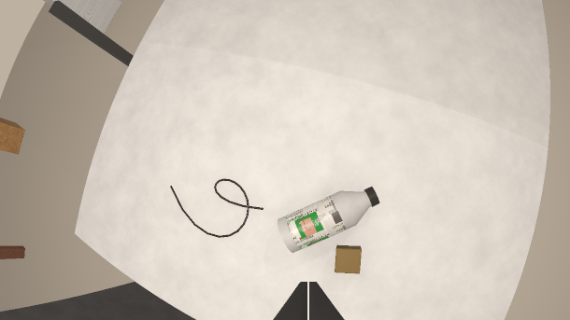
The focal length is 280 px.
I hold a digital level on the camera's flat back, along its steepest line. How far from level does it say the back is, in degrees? Approx. 16°.
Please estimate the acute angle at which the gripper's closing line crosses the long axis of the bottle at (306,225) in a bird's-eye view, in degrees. Approx. 24°.
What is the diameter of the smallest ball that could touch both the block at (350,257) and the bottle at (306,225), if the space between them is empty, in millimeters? Approx. 19 millimetres.
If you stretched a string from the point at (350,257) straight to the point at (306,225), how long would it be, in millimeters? Approx. 87 millimetres.
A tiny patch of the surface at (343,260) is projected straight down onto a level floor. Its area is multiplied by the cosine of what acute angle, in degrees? Approx. 0°.
